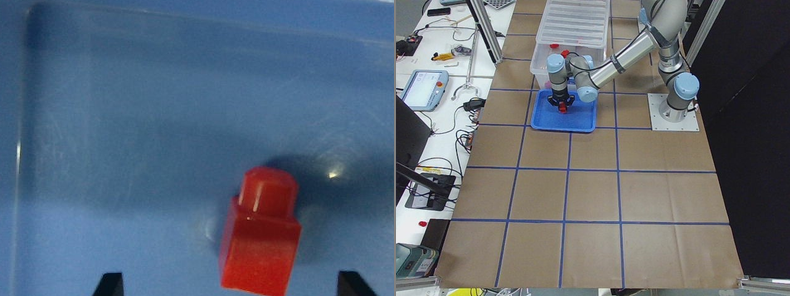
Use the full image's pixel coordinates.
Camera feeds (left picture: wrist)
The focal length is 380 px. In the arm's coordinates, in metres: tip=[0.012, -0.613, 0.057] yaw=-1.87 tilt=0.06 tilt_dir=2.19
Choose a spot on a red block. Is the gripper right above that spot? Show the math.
Red block: at (259, 232)
Spot straight below the gripper: (230, 256)
Error right in the image ≈ 0.014 m
Error up in the image ≈ 0.013 m
Image right, in the arm's axes = (cos(yaw), sin(yaw)) = (cos(-1.87), sin(-1.87)) = (-0.295, -0.956)
Image up, in the arm's axes = (-sin(yaw), cos(yaw)) = (0.956, -0.295)
Move = error right * image right + error up * image up = 0.014 * (-0.295, -0.956) + 0.013 * (0.956, -0.295) = (0.008, -0.017) m
Target = tip + move = (0.012, -0.613) + (0.008, -0.017) = (0.020, -0.630) m
Distance to move = sqrt(0.008^2 + (-0.017)^2) = 0.019 m
Lined up (within 0.02 m)? 0.019 < 0.02, so yes
